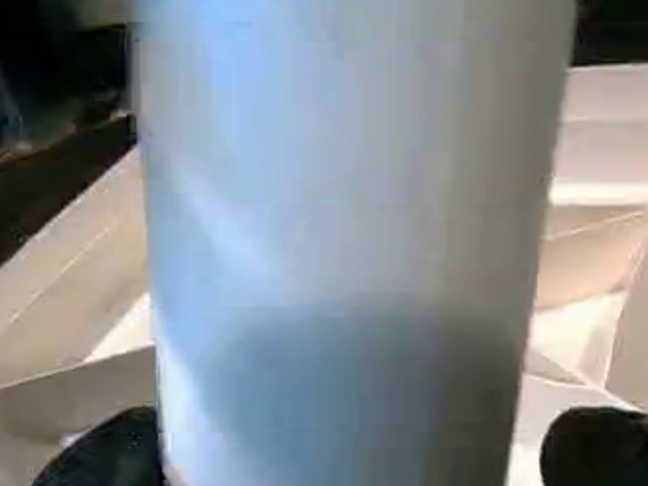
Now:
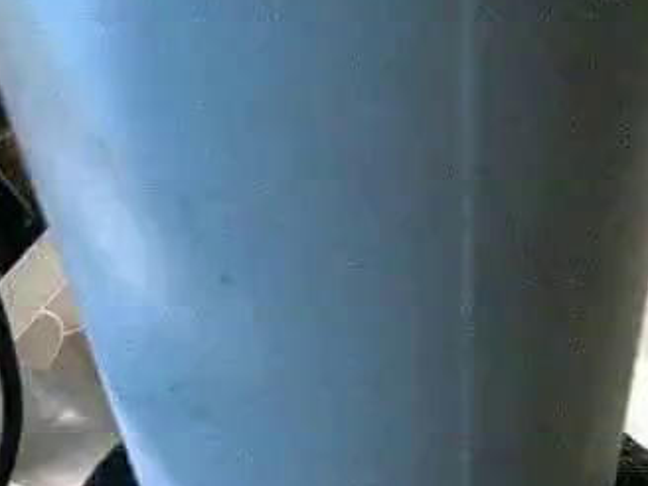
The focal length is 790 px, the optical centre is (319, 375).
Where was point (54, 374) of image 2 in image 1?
out of view
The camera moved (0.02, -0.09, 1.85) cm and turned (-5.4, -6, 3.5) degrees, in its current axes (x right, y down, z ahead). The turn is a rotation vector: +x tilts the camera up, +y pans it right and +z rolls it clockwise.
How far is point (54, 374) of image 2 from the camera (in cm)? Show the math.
In image 1: out of view, so can't triangulate
Depth: about 32.8 cm
